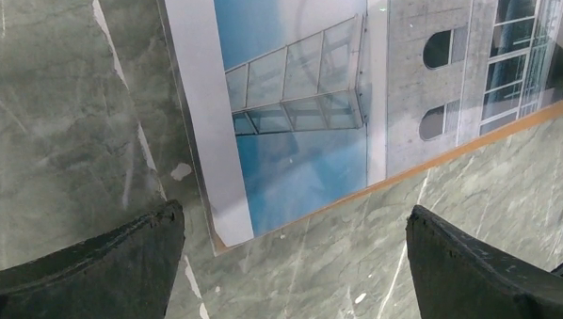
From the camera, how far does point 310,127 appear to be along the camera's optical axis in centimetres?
16.4

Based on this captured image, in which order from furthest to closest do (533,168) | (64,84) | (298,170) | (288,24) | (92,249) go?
(533,168), (298,170), (288,24), (64,84), (92,249)

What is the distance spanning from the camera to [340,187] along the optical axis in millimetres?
181

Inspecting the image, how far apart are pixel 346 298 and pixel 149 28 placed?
0.176 metres

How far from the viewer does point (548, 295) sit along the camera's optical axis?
0.218 feet

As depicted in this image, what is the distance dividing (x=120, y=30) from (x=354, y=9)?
0.083 meters

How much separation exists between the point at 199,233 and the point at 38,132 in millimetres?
67

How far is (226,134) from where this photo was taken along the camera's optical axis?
14.6cm

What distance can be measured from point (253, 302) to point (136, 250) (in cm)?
9.6

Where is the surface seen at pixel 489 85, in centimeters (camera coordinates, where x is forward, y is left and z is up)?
(21.4, -11.4, 4.1)

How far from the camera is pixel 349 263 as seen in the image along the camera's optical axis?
0.716 feet

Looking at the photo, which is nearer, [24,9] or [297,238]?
[24,9]

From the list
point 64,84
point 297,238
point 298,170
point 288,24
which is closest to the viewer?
point 64,84

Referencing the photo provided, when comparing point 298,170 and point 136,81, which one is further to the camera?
point 298,170

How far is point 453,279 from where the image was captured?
97 mm

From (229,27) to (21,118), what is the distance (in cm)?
6.6

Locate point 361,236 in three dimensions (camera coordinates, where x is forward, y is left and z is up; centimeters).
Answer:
(21.5, -4.3, -4.1)

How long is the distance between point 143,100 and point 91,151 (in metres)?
0.023

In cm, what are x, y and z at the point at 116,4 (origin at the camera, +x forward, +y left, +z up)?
(12.0, 4.7, 4.4)

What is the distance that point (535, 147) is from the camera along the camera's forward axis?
0.901ft

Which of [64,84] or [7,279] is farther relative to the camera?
[64,84]

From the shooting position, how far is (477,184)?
0.255 meters

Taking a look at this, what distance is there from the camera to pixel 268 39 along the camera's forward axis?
142 mm
